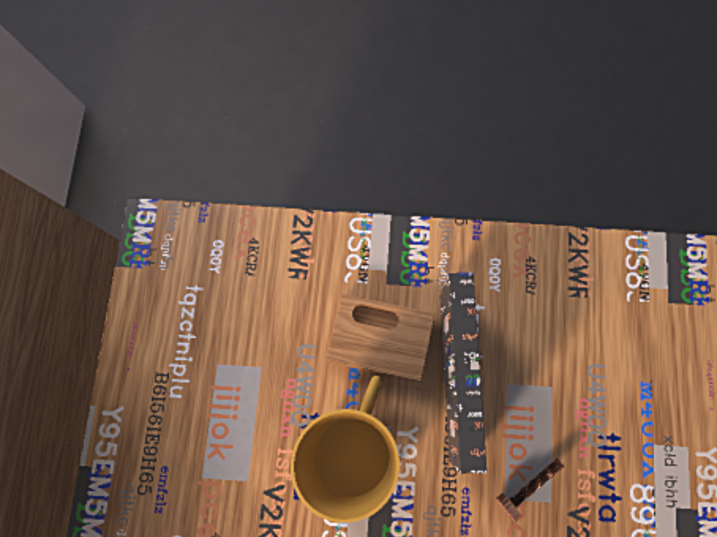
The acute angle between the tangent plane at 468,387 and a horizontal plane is 0°.
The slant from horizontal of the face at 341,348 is 0°.
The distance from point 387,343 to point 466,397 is 12.2 cm.
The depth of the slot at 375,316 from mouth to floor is 1.1 cm.
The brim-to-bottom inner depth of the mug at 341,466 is 7.4 cm.
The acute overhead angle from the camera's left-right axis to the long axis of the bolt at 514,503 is 37°.
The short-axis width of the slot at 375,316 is 2.1 cm.
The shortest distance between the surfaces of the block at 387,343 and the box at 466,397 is 0.8 cm.
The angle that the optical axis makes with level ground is 75°.
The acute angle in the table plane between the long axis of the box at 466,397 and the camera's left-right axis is 89°.
